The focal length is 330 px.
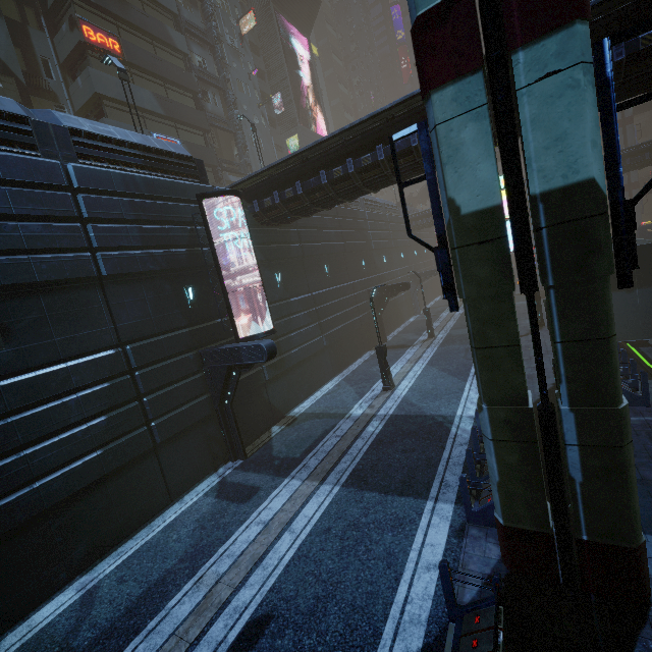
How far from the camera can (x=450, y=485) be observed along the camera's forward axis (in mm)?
9469

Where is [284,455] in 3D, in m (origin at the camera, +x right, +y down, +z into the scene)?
(-1.69, 5.32, 13.34)

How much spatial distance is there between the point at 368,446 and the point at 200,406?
6826 mm

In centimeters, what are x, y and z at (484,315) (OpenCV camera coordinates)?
(276, -19, 568)

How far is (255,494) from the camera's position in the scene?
11.2m

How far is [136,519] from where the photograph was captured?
1075cm

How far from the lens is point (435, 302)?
46250 mm

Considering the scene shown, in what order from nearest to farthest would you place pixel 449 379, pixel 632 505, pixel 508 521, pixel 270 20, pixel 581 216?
pixel 581 216
pixel 632 505
pixel 508 521
pixel 449 379
pixel 270 20

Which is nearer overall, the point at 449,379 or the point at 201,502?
the point at 201,502

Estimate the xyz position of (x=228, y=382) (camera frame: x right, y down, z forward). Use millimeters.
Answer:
(-3894, 2263, 13047)

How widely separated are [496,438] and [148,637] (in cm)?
845

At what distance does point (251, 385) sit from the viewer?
15.5 m

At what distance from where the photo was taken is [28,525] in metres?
8.54

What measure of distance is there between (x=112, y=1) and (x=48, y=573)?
1274 inches

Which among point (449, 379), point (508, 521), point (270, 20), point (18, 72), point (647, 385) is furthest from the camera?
point (270, 20)

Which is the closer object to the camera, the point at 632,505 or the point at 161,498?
the point at 632,505

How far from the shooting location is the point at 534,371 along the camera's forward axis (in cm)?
1585

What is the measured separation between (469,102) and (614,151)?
2.15m

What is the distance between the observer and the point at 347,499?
9875 millimetres

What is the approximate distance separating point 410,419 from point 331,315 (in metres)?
10.8

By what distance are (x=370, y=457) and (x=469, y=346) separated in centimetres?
1351

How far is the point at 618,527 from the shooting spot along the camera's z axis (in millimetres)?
5391

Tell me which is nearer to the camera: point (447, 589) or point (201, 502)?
point (447, 589)
